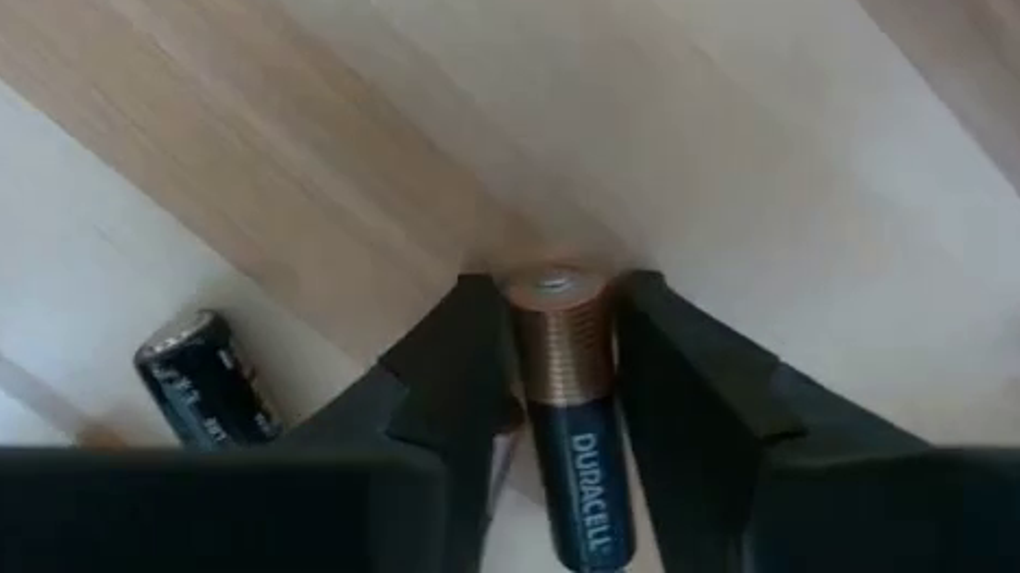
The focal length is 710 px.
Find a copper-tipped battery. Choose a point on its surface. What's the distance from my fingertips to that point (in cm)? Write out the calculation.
Where the fingertips would meet: pixel (553, 310), depth ≈ 10.9 cm
Copper-tipped battery: pixel (554, 293), depth ≈ 9.7 cm
Forward = object depth - fingertip depth = 9.7 - 10.9 = -1.2 cm
Right of the fingertips ≈ -0.1 cm
Down from the fingertips ≈ -0.4 cm
Total distance = sqrt(forward^2 + right^2 + down^2) = sqrt((-1.2)^2 + (-0.1)^2 + (-0.4)^2) = 1.3 cm
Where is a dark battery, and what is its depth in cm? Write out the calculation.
Position in the image: (201, 380)
Edges: (164, 414), (250, 366)
Size in pixels = sqrt((250 - 164)^2 + (414 - 366)^2) = 98 px
Real size ≈ 1.3 cm
Depth = focal length * real size / size in pixels = 710 * 1.3 / 98 = 9.4 cm
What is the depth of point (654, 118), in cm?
9.3
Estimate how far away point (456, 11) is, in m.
0.088
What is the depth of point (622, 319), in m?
0.097
